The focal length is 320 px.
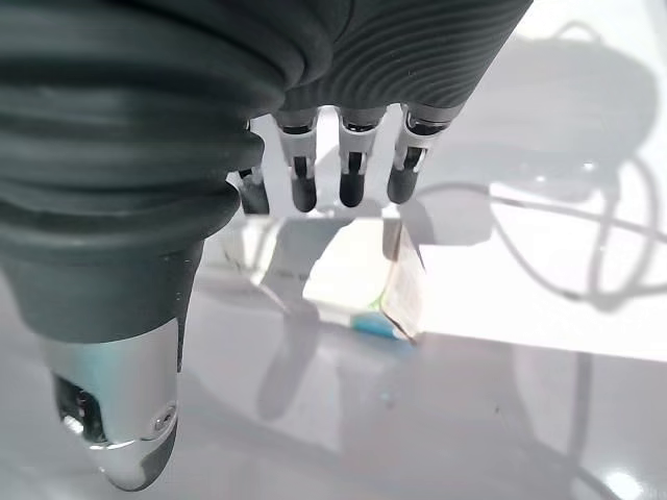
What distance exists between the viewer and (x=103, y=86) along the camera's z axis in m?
0.045
